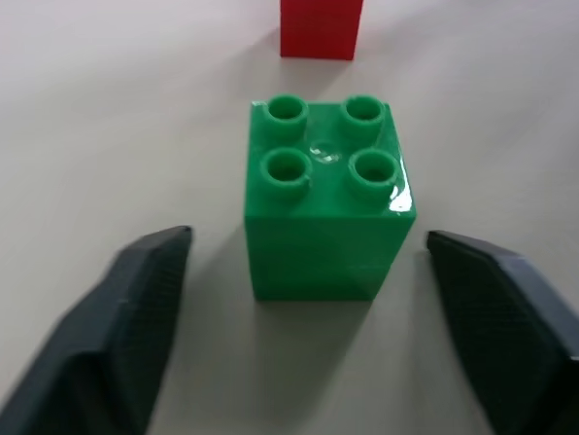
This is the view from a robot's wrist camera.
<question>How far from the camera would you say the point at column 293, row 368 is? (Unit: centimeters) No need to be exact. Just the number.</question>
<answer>9</answer>
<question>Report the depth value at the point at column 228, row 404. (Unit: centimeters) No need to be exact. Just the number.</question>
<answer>9</answer>
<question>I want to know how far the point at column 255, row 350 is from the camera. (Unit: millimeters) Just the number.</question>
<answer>93</answer>
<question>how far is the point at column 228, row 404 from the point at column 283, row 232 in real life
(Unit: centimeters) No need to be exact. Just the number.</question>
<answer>4</answer>
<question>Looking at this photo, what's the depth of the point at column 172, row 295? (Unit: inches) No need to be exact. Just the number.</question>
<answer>3</answer>
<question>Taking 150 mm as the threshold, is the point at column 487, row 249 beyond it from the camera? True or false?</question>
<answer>false</answer>
